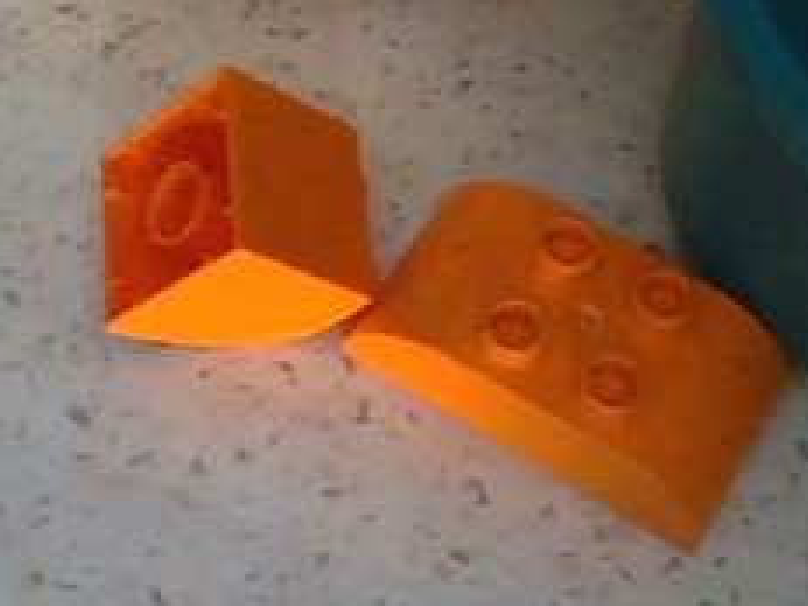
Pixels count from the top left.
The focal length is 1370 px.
[request] Give me the longest visible dimension of the orange brick at x=526, y=320. No need to be exact.
[reply] 2 inches
[request] Find the depth of the orange brick at x=526, y=320. No need to be exact.
[reply] 8 inches
